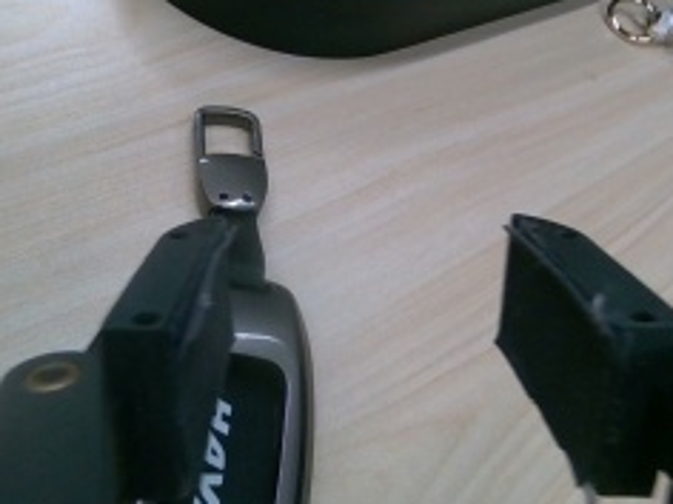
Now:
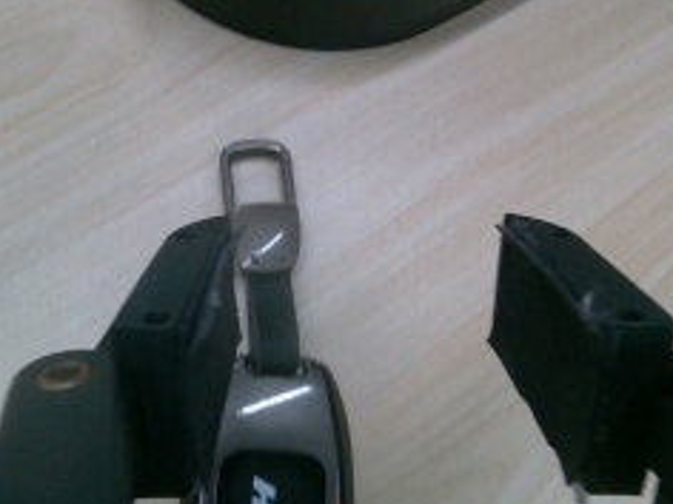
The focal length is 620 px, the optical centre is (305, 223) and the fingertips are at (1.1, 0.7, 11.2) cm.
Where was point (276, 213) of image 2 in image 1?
[244, 162]
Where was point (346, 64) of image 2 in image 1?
[312, 66]
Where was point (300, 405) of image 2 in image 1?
[263, 315]
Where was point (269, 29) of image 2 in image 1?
[245, 27]
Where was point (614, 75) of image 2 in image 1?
[543, 109]
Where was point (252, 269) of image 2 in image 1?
[223, 205]
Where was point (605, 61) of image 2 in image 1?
[535, 98]
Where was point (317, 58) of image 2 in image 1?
[286, 59]
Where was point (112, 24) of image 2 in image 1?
[101, 6]
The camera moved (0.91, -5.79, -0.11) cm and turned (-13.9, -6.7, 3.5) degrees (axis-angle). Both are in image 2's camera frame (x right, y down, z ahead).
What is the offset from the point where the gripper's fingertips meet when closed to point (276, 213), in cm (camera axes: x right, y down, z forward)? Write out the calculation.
Match in image 1: (244, 162)
Lens distortion: small
With the camera's turn undone = (244, 162) rotated by (13.9, 6.7, -3.5) degrees = (307, 6)
Disparity in y = 6 − 213 = -207 px
Pixels from centre = 6 − 223 = -217 px
Depth = (focal length × move down − pixels from centre × move ahead) ÷ disparity = (620 × (-5.79) − (-217) × (-0.11)) ÷ (-207) = (-3589.8 − 23.87) ÷ (-207) = -3613.67 ÷ (-207) = 17.5 cm
Right of the camera = (x − centre x) × depth ÷ focal length = (276 − 305) × 17.5 ÷ 620 = -0.8 cm
Down from the camera = (y − centre y) × depth ÷ focal length = (213 − 223) × 17.5 ÷ 620 = -0.3 cm
Offset = (right, down, depth) − fingertips = (-0.8, -0.3, 17.5) − (1.1, 0.7, 11.2) = (-1.9, -1.0, 6.3) cm
Would closing now pinch that exact spot? no
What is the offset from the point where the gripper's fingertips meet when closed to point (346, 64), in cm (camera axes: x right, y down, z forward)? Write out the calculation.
Match in image 1: (312, 66)
Lens distortion: small
With the camera's turn undone = (312, 66) rotated by (13.9, 6.7, -3.5) degrees = (374, -113)
Disparity in y = -113 − 64 = -177 px
Pixels from centre = -113 − 223 = -336 px
Depth = (focal length × move down − pixels from centre × move ahead) ÷ disparity = (620 × (-5.79) − (-336) × (-0.11)) ÷ (-177) = (-3589.8 − 36.96) ÷ (-177) = -3626.76 ÷ (-177) = 20.5 cm
Right of the camera = (x − centre x) × depth ÷ focal length = (346 − 305) × 20.5 ÷ 620 = 1.4 cm
Down from the camera = (y − centre y) × depth ÷ focal length = (64 − 223) × 20.5 ÷ 620 = -5.3 cm
Offset = (right, down, depth) − fingertips = (1.4, -5.3, 20.5) − (1.1, 0.7, 11.2) = (0.3, -6.0, 9.3) cm
Would closing now pinch that exact spot? no
